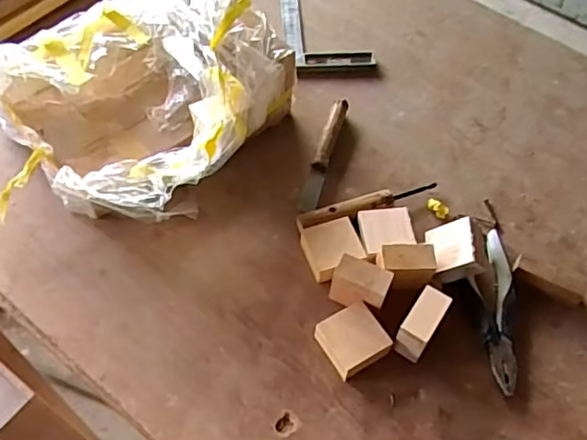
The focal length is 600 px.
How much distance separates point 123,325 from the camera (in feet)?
2.153

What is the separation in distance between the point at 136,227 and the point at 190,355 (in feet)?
0.594

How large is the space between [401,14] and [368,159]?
0.290 meters

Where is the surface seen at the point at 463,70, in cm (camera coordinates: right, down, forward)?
(25.0, -21.9, 87.4)

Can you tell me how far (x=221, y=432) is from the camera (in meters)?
0.597

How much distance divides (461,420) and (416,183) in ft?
0.978

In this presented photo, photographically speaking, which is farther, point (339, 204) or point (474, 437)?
point (339, 204)

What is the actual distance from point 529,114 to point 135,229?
1.842 feet

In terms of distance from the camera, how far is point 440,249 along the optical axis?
691 millimetres

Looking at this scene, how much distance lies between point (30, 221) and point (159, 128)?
192 millimetres

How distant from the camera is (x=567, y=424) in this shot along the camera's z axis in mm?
621

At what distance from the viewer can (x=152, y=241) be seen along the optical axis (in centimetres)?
71.8

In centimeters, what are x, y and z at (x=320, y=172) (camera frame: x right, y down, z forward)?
(3.5, -6.1, 76.9)

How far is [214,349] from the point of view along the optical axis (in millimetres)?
646

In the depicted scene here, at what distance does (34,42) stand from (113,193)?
0.881ft

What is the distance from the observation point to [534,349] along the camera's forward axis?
668 millimetres

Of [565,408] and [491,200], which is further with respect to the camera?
[491,200]

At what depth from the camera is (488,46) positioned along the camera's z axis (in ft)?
2.922

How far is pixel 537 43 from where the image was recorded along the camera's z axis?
885 mm

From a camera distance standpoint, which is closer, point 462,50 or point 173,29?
point 173,29

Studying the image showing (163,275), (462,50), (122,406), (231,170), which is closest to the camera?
(122,406)

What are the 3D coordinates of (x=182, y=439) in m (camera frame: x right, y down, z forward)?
(-0.110, 0.216, 0.588)

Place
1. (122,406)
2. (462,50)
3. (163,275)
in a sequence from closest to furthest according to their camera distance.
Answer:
(122,406)
(163,275)
(462,50)
